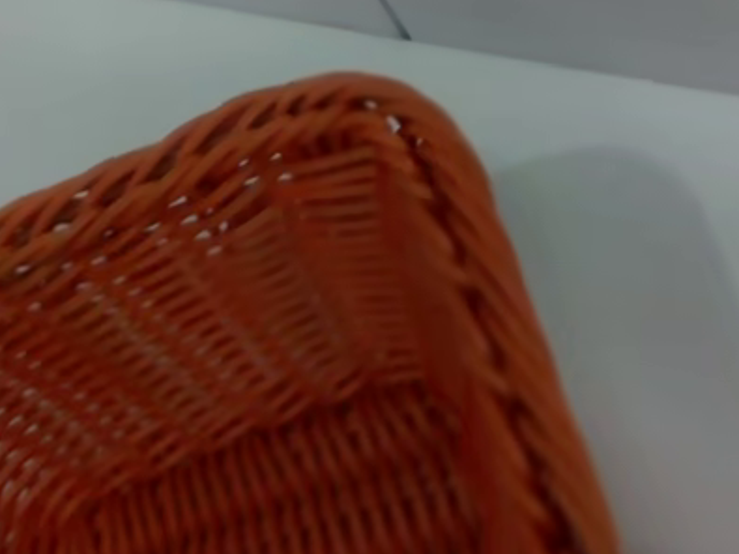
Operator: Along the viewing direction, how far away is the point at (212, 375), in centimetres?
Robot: The point at (212, 375) sits about 37.2 cm away.
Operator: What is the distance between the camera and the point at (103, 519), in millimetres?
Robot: Maybe 392 mm.
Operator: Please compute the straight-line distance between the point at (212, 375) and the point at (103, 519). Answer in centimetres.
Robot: It's about 6.8 cm.
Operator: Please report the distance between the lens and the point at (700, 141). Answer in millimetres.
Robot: Somewhere near 376 mm.
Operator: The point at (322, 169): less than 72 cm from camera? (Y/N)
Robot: Y
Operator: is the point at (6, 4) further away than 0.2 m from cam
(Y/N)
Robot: Y
